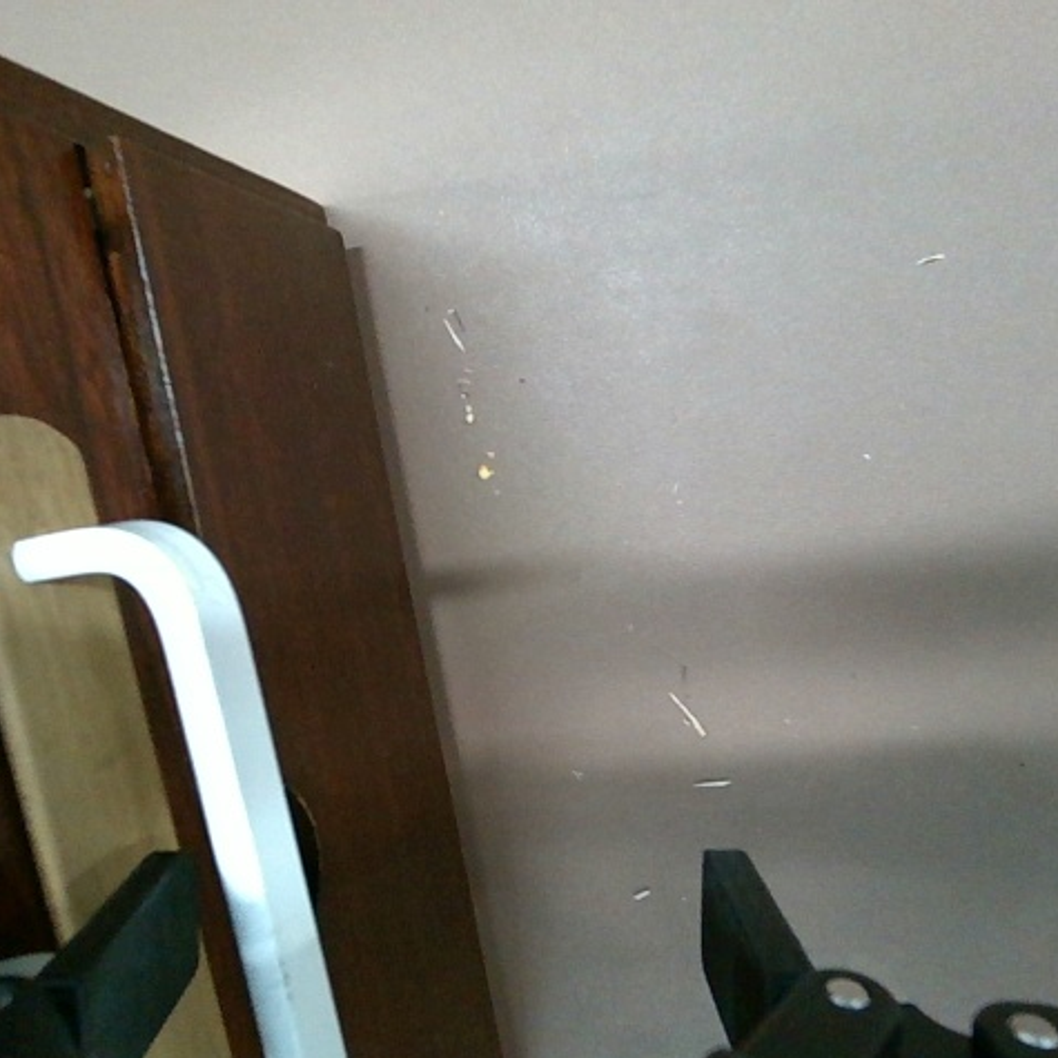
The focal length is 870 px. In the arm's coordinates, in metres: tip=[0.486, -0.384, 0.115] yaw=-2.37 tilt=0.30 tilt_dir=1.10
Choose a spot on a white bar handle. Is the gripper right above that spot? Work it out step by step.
White bar handle: pixel (172, 569)
Going straight down, the gripper lands at: (580, 667)
Offset right in the image ≈ -0.034 m
Offset up in the image ≈ 0.064 m
Image right, in the arm's axes = (cos(yaw), sin(yaw)) = (cos(-2.37), sin(-2.37)) = (-0.717, -0.697)
Image up, in the arm's axes = (-sin(yaw), cos(yaw)) = (0.697, -0.717)
Move = offset right * image right + offset up * image up = -0.034 * (-0.717, -0.697) + 0.064 * (0.697, -0.717) = (0.069, -0.022) m
New position = tip + move = (0.486, -0.384) + (0.069, -0.022) = (0.555, -0.406) m
Distance to move = sqrt(0.069^2 + (-0.022)^2) = 0.072 m
Lined up (within 0.02 m)? 0.072 >= 0.02, so no
